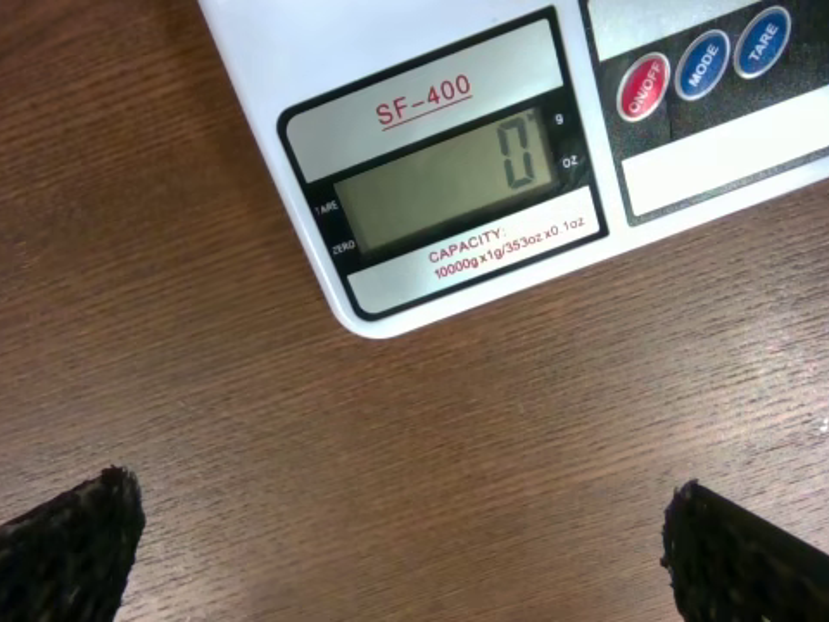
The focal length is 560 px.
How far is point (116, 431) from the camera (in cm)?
17.2
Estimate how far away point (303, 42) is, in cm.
12.6
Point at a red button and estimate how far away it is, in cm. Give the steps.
Pixel: (645, 83)
Edge pixels: (624, 79), (664, 95)
Apparent span = √((664 - 624)² + (95 - 79)²) = 43 px
Actual span ≈ 1.1 cm
Distance = focal length · actual span / apparent span = 560 · 1.1 / 43 = 14.3 cm
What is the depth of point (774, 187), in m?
0.144
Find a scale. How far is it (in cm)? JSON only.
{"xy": [503, 139], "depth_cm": 13.6}
